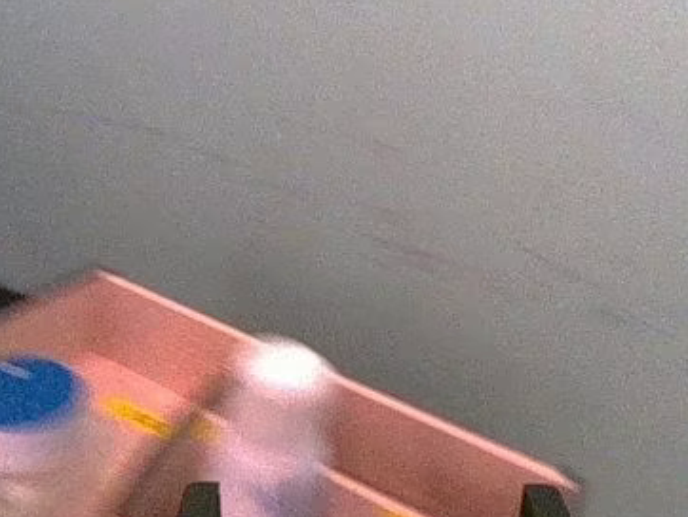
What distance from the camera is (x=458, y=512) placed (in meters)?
0.36

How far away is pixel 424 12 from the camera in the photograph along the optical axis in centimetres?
41.8

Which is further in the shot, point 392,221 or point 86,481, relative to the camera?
point 392,221

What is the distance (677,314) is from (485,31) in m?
0.19

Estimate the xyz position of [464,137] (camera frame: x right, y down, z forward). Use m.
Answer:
(0.069, -0.069, 0.431)

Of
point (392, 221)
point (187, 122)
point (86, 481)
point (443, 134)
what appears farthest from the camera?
point (187, 122)

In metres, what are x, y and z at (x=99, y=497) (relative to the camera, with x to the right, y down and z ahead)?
(-0.112, 0.110, 0.340)

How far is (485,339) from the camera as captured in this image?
1.530 feet

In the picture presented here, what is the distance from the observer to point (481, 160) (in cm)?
43.2

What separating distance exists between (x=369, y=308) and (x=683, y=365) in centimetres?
19.2

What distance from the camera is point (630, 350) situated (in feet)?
1.41

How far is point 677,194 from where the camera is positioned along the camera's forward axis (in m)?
0.39

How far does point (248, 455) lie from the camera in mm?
271

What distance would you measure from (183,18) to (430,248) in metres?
0.22

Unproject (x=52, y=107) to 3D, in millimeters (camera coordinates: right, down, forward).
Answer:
(-219, -113, 559)

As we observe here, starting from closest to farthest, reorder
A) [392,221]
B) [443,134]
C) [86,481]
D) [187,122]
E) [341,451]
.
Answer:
[86,481] → [341,451] → [443,134] → [392,221] → [187,122]

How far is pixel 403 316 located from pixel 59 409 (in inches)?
9.45

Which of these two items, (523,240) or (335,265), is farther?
(335,265)

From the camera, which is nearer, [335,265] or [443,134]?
[443,134]

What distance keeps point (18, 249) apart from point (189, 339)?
29.8cm

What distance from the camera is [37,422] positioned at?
295 mm

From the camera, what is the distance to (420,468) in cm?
36.2

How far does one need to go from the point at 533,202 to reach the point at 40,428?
281mm
